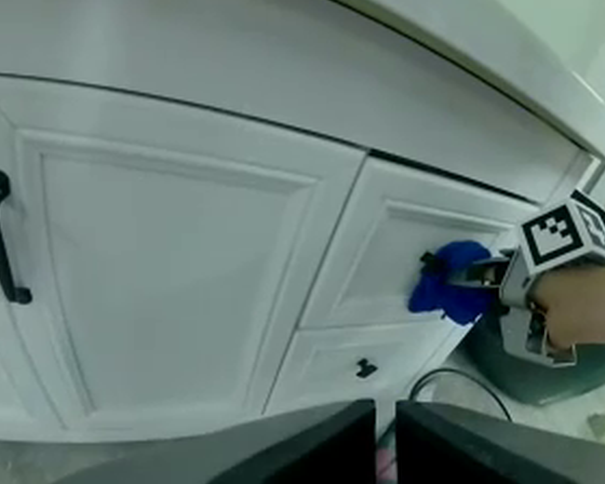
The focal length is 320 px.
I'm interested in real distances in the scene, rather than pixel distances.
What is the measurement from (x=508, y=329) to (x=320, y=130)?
0.27m

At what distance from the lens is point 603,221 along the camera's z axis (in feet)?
1.34

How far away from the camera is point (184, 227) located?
10.34 inches

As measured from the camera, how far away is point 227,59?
192mm

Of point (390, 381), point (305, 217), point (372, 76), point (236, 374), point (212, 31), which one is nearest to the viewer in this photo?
point (212, 31)

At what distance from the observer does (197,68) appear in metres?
0.19

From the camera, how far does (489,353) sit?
855 mm

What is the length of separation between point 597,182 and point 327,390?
218.0 cm

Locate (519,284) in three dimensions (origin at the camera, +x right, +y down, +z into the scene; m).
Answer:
(0.203, 0.041, 0.262)

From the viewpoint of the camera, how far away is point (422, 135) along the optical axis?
255mm

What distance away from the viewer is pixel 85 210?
0.762 ft

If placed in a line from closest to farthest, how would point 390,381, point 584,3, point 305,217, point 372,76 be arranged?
point 372,76, point 305,217, point 390,381, point 584,3

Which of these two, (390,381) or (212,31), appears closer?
(212,31)

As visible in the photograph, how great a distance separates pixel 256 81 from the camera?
20.5 cm

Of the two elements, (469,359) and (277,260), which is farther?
(469,359)

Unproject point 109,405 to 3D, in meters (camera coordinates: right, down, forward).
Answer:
(-0.251, 0.200, 0.376)

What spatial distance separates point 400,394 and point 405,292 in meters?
0.33

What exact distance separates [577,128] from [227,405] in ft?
1.79

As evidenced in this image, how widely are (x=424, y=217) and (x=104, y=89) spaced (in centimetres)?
28.8

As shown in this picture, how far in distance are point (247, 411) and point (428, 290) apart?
1.058 feet

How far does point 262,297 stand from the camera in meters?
0.33

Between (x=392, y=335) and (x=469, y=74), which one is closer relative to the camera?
(x=469, y=74)

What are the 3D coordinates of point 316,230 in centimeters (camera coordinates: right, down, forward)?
(1.2, -1.1, 29.5)
